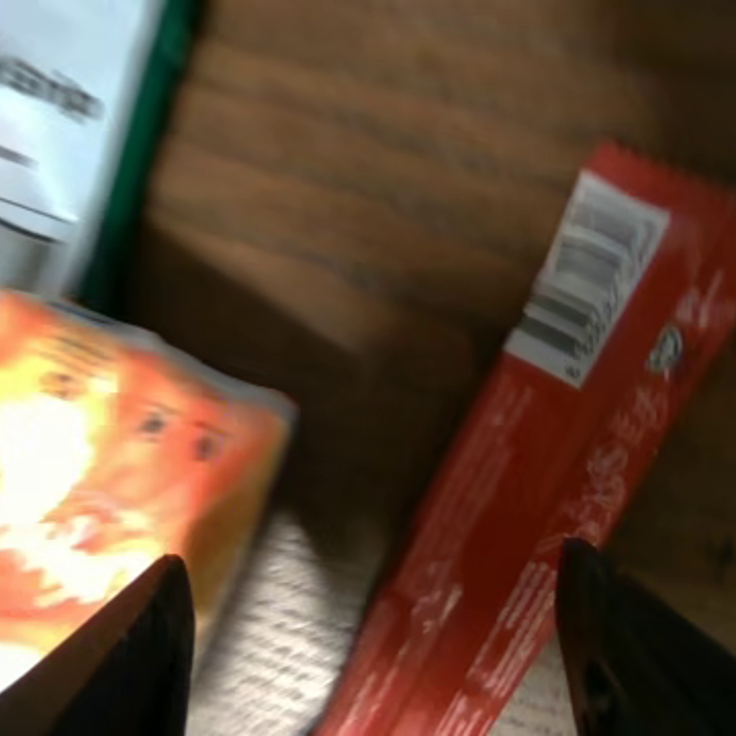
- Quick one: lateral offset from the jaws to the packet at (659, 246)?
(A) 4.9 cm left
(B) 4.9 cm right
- B
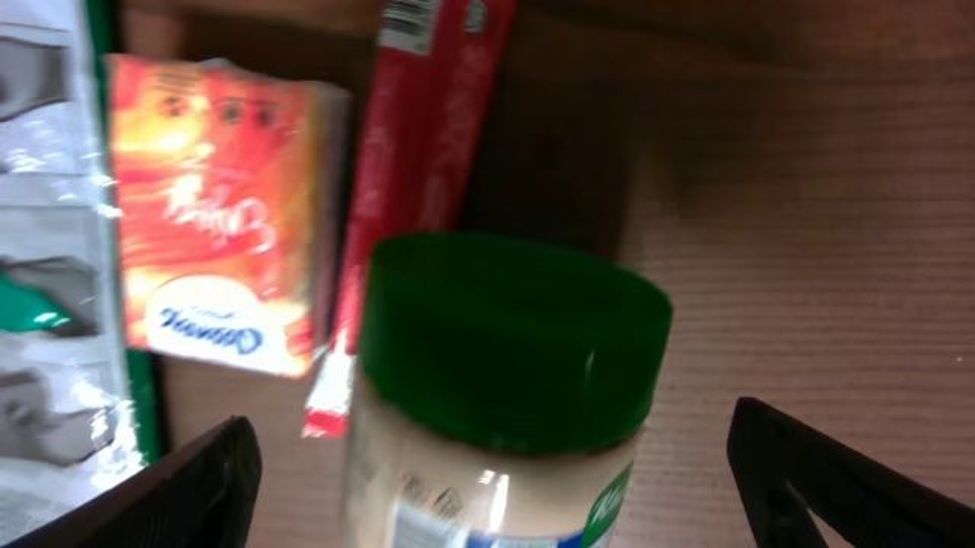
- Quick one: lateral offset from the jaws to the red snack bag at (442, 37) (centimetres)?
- 1.0 cm left
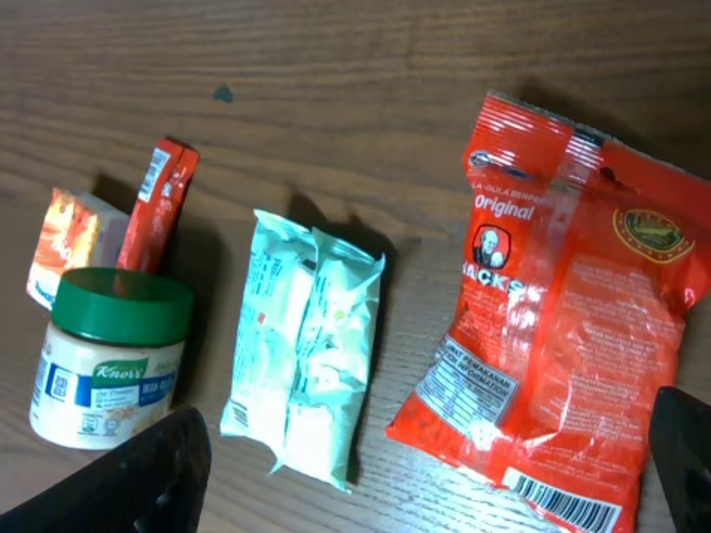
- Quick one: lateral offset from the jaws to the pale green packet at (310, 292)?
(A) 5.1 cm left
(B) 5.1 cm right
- A
